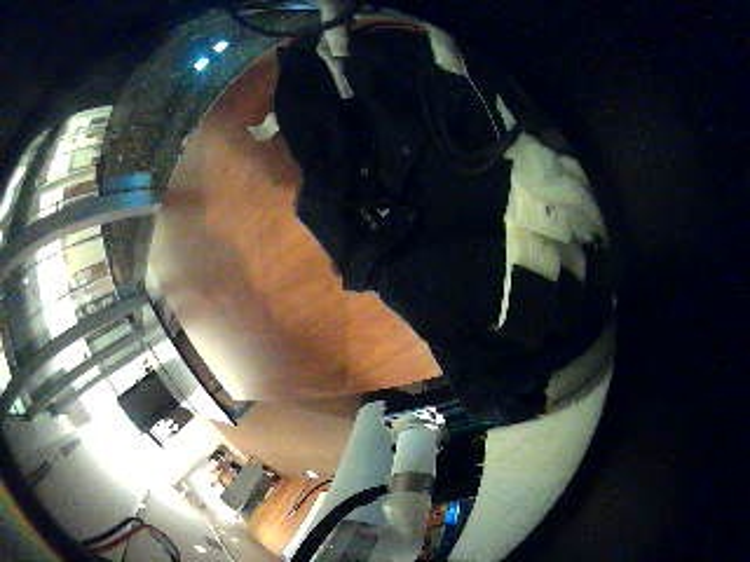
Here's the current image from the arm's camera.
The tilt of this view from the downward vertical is 16 deg.
